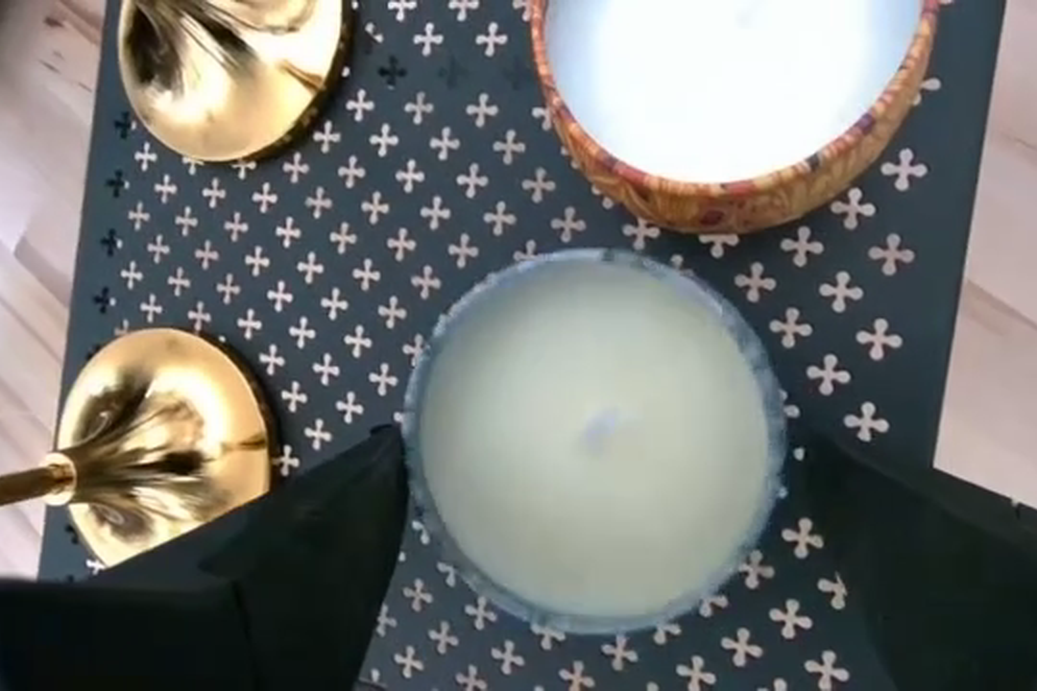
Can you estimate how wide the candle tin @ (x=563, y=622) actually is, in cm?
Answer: 5.7 cm
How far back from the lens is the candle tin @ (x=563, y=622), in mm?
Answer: 91 mm
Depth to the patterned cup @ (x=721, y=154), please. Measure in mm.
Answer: 91 mm
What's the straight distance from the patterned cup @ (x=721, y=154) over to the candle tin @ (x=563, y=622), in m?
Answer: 0.072 m
